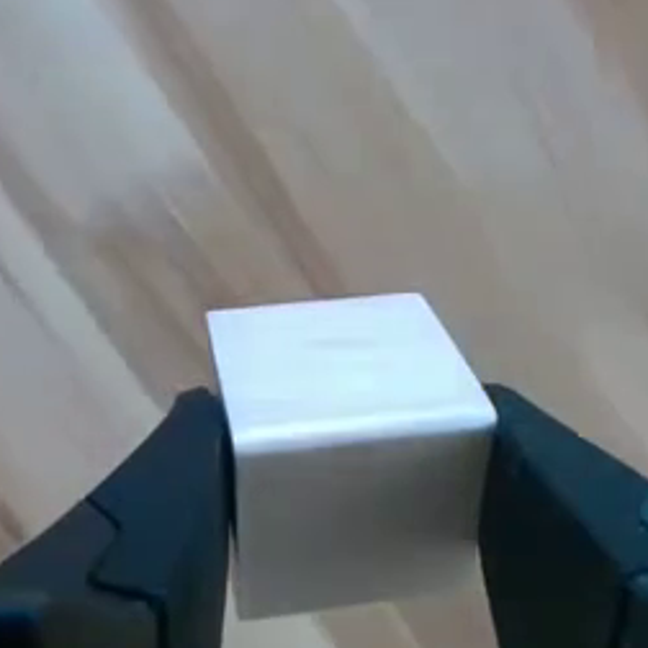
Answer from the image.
Q: Compute the depth of the pale tan wooden cube at (345, 425) in camera coordinates. In meters, please. Use a full sentence.
A: In camera coordinates, the pale tan wooden cube at (345, 425) has a depth of 0.089 metres.
Q: Does the pale tan wooden cube at (345, 425) measure wider than 0.013 metres across? True or false?
A: True
